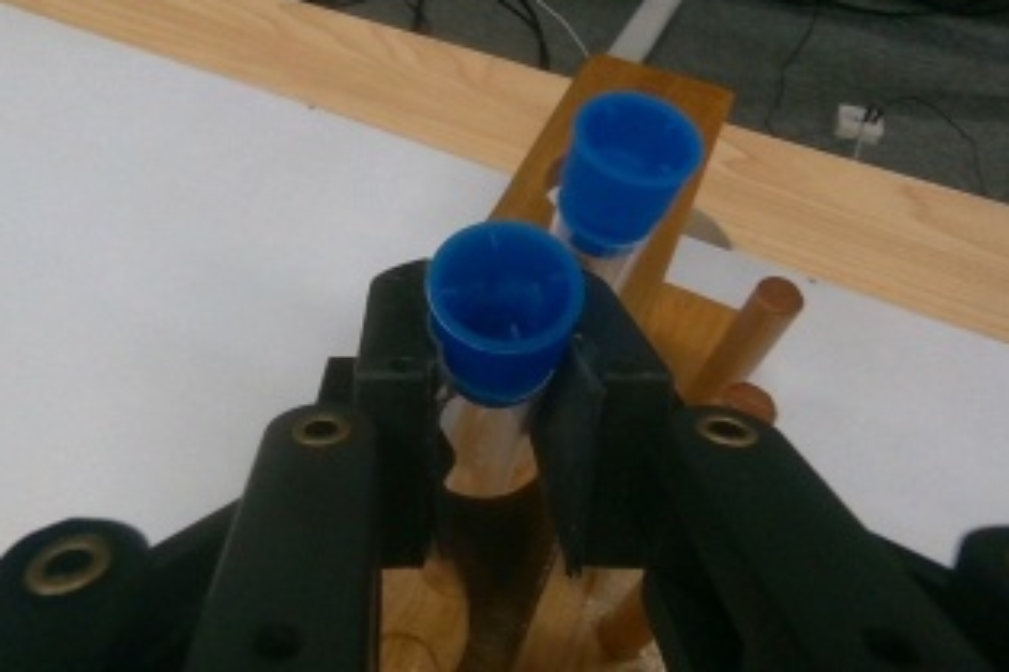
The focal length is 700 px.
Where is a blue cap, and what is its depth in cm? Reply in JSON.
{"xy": [634, 155], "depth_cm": 9.0}
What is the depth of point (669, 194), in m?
0.085
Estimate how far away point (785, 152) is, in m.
0.307
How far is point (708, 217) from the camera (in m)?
0.281
